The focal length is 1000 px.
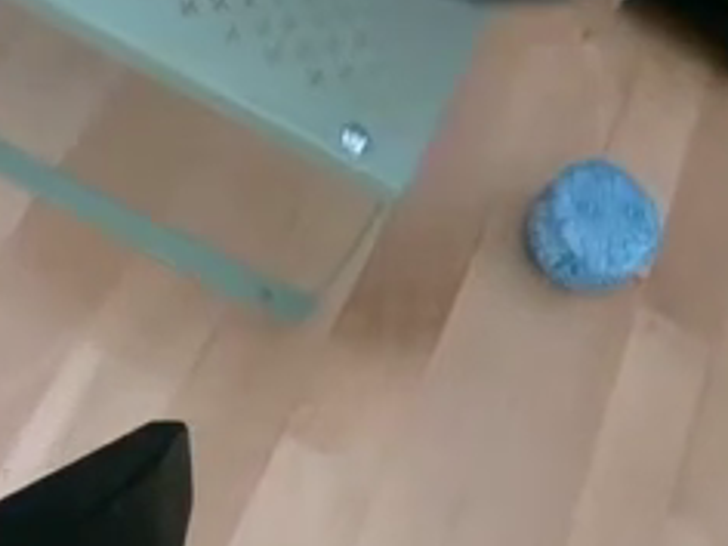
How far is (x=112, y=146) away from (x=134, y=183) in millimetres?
21

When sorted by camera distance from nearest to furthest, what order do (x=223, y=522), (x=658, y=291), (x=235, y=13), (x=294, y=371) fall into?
(x=235, y=13)
(x=223, y=522)
(x=294, y=371)
(x=658, y=291)

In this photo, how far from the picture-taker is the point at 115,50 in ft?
1.079

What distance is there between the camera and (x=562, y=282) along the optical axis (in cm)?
49.8

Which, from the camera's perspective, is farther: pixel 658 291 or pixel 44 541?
pixel 658 291

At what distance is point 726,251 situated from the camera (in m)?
0.560

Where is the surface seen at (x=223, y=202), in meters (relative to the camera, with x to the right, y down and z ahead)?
(-0.065, -0.033, 0.465)

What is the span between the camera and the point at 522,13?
57.8 centimetres

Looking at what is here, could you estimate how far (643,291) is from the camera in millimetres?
528

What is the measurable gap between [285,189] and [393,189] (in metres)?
0.150

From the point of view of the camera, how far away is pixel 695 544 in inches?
18.85

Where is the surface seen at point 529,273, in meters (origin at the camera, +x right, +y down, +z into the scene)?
(0.084, 0.000, 0.507)

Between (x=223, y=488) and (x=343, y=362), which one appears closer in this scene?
(x=223, y=488)

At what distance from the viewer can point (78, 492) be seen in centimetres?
8.5

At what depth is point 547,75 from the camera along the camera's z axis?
56.5 centimetres

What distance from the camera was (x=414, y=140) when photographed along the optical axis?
1.130 feet

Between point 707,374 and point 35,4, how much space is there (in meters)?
0.376

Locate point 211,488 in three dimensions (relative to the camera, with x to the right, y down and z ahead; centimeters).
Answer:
(-6.3, 8.9, 41.1)

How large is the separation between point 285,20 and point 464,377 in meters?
0.200

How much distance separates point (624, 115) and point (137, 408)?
1.069 ft

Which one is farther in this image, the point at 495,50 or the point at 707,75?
the point at 707,75

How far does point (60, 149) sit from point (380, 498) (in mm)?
210

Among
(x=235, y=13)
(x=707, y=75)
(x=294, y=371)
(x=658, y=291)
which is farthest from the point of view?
(x=707, y=75)
